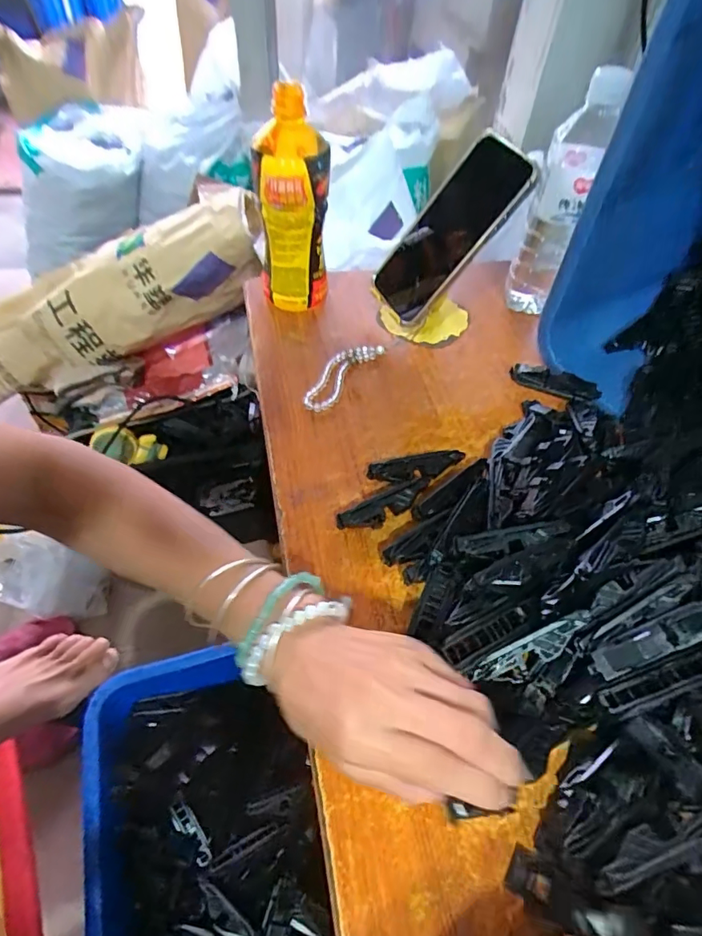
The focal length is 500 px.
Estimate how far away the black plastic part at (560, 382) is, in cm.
47.2
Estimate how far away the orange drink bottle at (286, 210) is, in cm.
48.6
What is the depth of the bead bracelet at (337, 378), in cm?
48.1
